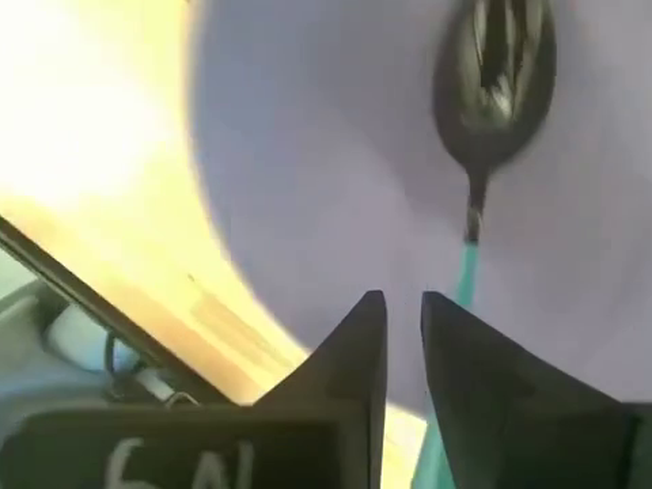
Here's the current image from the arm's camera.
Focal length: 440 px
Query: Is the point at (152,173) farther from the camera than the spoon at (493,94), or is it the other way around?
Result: the point at (152,173)
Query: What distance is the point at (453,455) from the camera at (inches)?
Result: approx. 3.0 in
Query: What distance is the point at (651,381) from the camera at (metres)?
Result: approx. 0.172 m
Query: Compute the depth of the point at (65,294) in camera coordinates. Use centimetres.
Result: approx. 34.1 cm
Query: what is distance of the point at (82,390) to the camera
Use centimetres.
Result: approx. 35.0 cm
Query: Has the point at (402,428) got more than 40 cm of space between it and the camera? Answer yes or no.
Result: no
